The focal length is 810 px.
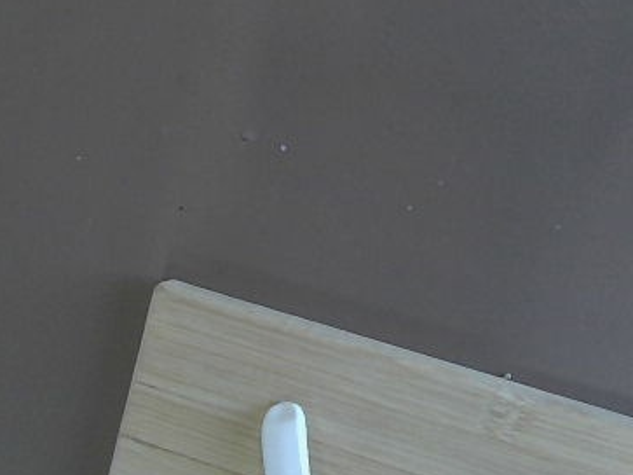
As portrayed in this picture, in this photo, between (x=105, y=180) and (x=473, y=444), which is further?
(x=105, y=180)

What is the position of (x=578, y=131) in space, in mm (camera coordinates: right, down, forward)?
(97, -39, 299)

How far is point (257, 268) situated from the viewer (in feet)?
1.070

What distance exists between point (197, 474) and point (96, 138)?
5.62 inches

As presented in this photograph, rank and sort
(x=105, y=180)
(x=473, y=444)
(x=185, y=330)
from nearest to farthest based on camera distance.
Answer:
(x=473, y=444)
(x=185, y=330)
(x=105, y=180)

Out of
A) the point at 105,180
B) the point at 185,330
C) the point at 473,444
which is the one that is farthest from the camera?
the point at 105,180

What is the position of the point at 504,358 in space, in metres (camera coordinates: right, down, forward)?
(0.072, 0.047, 0.308)

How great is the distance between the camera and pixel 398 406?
30.0 centimetres

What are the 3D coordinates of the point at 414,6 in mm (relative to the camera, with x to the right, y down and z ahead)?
(37, -88, 308)

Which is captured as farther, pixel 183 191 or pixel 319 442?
pixel 183 191

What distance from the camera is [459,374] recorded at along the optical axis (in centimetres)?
29.7

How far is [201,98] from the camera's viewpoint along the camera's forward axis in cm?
32.7

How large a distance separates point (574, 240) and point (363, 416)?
103 mm

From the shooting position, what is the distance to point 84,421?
344 millimetres

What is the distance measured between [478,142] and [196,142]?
113mm

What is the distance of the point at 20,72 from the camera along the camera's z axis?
0.342 meters

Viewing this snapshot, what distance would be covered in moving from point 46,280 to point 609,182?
0.232 metres

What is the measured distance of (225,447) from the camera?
31.4cm

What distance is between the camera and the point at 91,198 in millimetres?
339

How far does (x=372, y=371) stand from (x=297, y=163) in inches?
3.41

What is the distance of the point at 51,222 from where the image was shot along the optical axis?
1.126 ft

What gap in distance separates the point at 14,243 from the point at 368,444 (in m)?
0.173

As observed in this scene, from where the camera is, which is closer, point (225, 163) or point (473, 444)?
point (473, 444)
